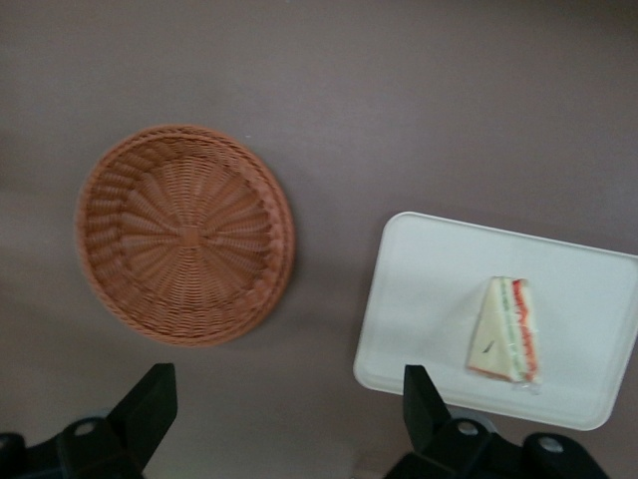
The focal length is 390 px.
Let me know the depth of the point at (96,276). Use inches.
Answer: 20.6in.
The point at (45,407) closer than 15in to the lens? True or false?
Answer: False.
What depth does the camera see the tray seen at (439,300) at? Use inches.
Answer: 21.7in.
How far away does the sandwich seen at (507,330) sit from the point where this was shot? Use inches.
Answer: 19.4in.
Guess how far the basket seen at (184,235) is from the lens. Use inches.
Answer: 21.4in.
Checking: how far is the point at (434,215) from my camera right now? Use inches.
Answer: 21.1in.
What's the distance from my viewpoint to the point at (430,35)? Use inches.
Answer: 19.8in.
